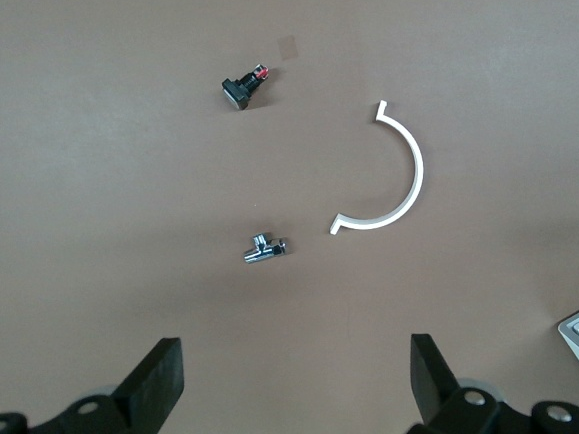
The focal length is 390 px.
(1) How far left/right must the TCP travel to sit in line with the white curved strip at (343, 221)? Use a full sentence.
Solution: The left/right gap between the gripper fingers and the white curved strip at (343, 221) measures 3.8 centimetres right.
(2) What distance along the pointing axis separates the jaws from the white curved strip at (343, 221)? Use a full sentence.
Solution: Along the tool axis, the white curved strip at (343, 221) sits beyond the tool tip by 38.1 centimetres.
